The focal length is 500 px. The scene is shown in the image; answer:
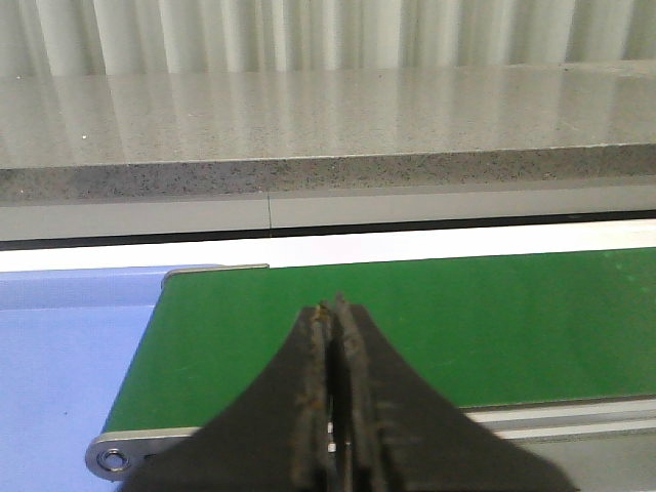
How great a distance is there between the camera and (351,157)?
53.3 cm

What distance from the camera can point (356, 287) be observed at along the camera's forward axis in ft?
1.15

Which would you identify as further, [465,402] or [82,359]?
[82,359]

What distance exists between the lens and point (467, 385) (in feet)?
0.86

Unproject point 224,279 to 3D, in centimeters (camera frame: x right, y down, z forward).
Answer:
(-7.5, 4.0, 36.2)

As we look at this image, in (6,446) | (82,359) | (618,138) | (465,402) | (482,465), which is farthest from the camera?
(618,138)

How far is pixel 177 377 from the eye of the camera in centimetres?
27.4

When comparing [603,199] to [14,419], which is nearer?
[14,419]

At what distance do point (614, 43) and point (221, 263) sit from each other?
103.5 cm

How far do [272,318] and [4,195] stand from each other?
376 mm

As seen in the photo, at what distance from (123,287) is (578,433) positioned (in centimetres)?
36.2

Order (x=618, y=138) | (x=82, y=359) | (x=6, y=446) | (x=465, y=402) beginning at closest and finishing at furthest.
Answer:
1. (x=465, y=402)
2. (x=6, y=446)
3. (x=82, y=359)
4. (x=618, y=138)

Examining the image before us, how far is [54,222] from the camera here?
54.8 cm

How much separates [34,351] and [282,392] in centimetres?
39.0

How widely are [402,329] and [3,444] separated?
25.8 cm

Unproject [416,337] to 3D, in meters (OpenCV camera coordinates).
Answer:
(0.052, 0.068, 0.301)

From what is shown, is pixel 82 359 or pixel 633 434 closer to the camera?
pixel 633 434

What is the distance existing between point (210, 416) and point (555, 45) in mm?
1114

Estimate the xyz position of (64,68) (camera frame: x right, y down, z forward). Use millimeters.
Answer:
(-525, -307, 1005)

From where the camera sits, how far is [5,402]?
1.132 ft

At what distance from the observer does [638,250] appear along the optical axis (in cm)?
38.7

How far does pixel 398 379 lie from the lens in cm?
8.3

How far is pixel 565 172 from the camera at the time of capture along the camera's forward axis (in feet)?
1.86
